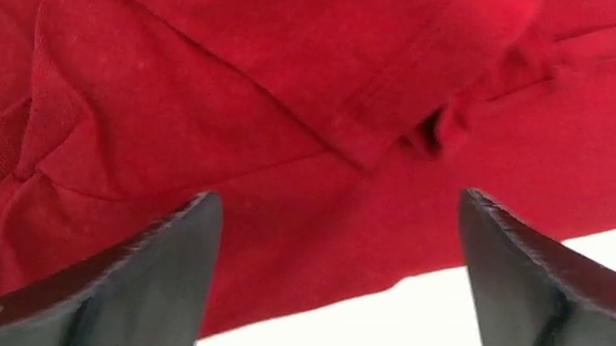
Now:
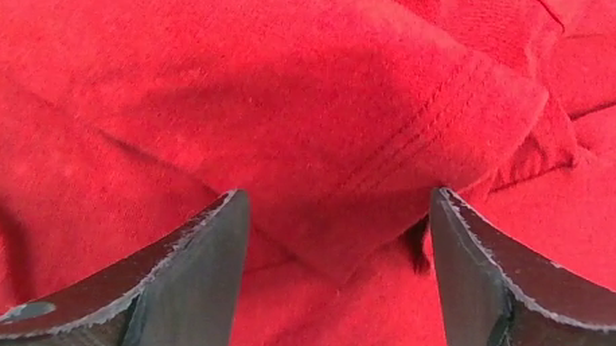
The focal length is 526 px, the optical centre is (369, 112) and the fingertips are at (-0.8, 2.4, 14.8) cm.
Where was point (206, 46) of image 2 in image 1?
out of view
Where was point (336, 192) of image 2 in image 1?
[366, 86]
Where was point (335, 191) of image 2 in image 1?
[365, 86]
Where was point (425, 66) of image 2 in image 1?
out of view
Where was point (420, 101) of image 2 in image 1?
[440, 1]
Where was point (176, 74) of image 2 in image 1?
out of view
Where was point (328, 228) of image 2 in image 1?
[358, 119]
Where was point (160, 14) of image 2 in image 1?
out of view
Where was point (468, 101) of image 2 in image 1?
[476, 4]
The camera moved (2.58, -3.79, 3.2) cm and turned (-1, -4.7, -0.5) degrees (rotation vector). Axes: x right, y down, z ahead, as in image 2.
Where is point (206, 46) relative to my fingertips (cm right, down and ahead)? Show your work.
Match in image 1: out of view, so can't triangulate
Depth by eye ≈ 14.0 cm
Right of the camera = (x − centre x) × depth / focal length = (206 − 369) × 14.0 / 526 = -4.3 cm
Down from the camera = (y − centre y) × depth / focal length = (46 − 112) × 14.0 / 526 = -1.8 cm
From the fingertips = (right, down, depth) − fingertips = (-4.3, -1.8, 14.0) − (-0.8, 2.4, 14.8) = (-3.5, -4.2, -0.8) cm
Between the fingers? no
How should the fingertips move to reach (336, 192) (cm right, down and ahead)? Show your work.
Match in image 1: (366, 86)
Lens distortion: small
Without the rotation = (366, 86) rotated by (1, 4.7, 0.5) degrees = (410, 77)
Disparity in y = 77 − 192 = -115 px
Pixels from centre = 77 − 112 = -35 px
Depth = (focal length × move down − pixels from centre × move ahead) / disparity = (526 × (-3.79) − (-35) × 3.2) / (-115) = (-1993.54 − (-112)) / (-115) = -1881.54 / (-115) = 16.4 cm
Right of the camera = (x − centre x) × depth / focal length = (336 − 369) × 16.4 / 526 = -1.0 cm
Down from the camera = (y − centre y) × depth / focal length = (192 − 112) × 16.4 / 526 = 2.5 cm
From the fingertips = (right, down, depth) − fingertips = (-1.0, 2.5, 16.4) − (-0.8, 2.4, 14.8) = (-0.2, 0.1, 1.6) cm
Between the fingers? maybe
